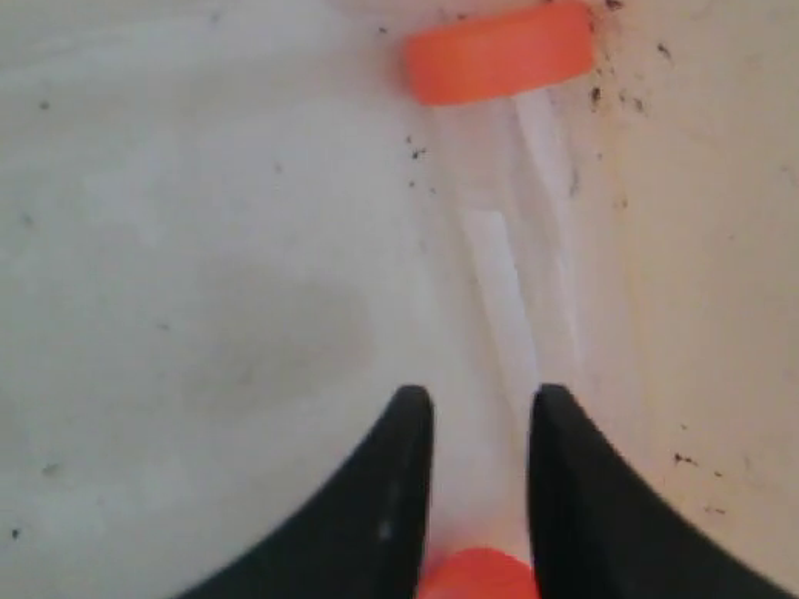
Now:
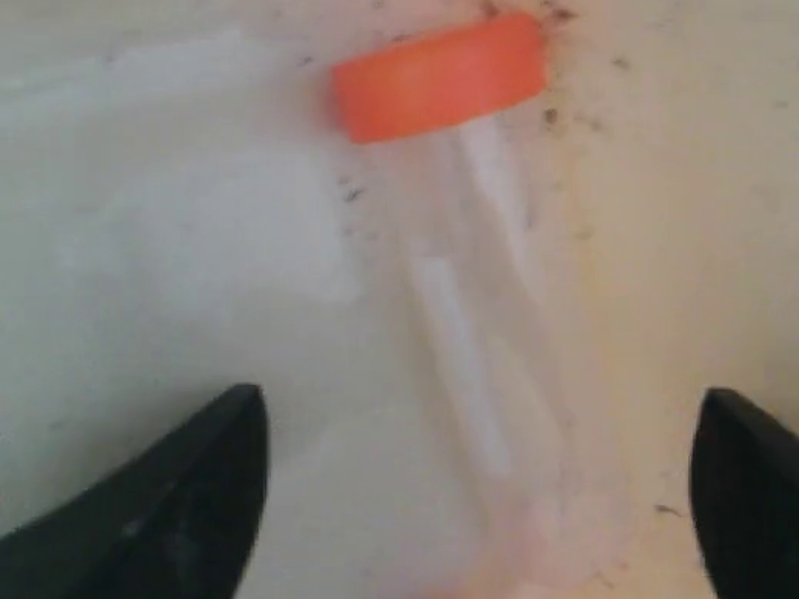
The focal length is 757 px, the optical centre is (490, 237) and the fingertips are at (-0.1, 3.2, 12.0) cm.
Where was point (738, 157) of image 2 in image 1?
[766, 137]
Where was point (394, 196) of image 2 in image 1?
[454, 154]
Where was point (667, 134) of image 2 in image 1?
[704, 114]
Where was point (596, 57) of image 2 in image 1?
[640, 43]
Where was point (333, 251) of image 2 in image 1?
[396, 200]
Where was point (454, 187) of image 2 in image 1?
[507, 150]
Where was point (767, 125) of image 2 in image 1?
[794, 109]
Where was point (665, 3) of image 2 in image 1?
out of view
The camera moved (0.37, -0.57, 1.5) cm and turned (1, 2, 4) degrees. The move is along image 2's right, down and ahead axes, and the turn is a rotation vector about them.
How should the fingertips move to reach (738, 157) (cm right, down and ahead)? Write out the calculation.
Match in image 1: (766, 137)
Lens distortion: small
With the camera's turn undone = (766, 137) rotated by (-1, -2, -4) degrees = (729, 134)
Disparity in y = 134 - 157 = -23 px
Pixels from centre = 134 - 237 = -103 px
Depth = (focal length * move down - pixels from centre * move ahead) / disparity = (757 * (-0.57) - (-103) * 1.5) / (-23) = (-431.49 - (-154.5)) / (-23) = -276.99 / (-23) = 12.0 cm
Right of the camera = (x - centre x) * depth / focal length = (738 - 490) * 12.0 / 757 = 3.9 cm
Down from the camera = (y - centre y) * depth / focal length = (157 - 237) * 12.0 / 757 = -1.3 cm
Offset = (right, down, depth) - fingertips = (3.9, -1.3, 12.0) - (-0.1, 3.2, 12.0) = (4.0, -4.5, 0.0) cm
Is that point where the fingertips would close? no
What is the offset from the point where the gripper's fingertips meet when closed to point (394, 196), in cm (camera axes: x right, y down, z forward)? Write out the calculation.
Match in image 1: (454, 154)
Lens distortion: small
With the camera's turn undone = (454, 154) rotated by (-1, -2, -4) degrees = (422, 171)
Disparity in x = 422 - 394 = 28 px
Pixels from centre = 422 - 490 = -68 px
Depth = (focal length * move right - pixels from centre * move ahead) / disparity = (757 * 0.37 - (-68) * 1.5) / 28 = (280.09 - (-102)) / 28 = 382.09 / 28 = 13.6 cm
Right of the camera = (x - centre x) * depth / focal length = (394 - 490) * 13.6 / 757 = -1.7 cm
Down from the camera = (y - centre y) * depth / focal length = (196 - 237) * 13.6 / 757 = -0.7 cm
Offset = (right, down, depth) - fingertips = (-1.7, -0.7, 13.6) - (-0.1, 3.2, 12.0) = (-1.6, -3.9, 1.6) cm
Is that point where the fingertips would close? no
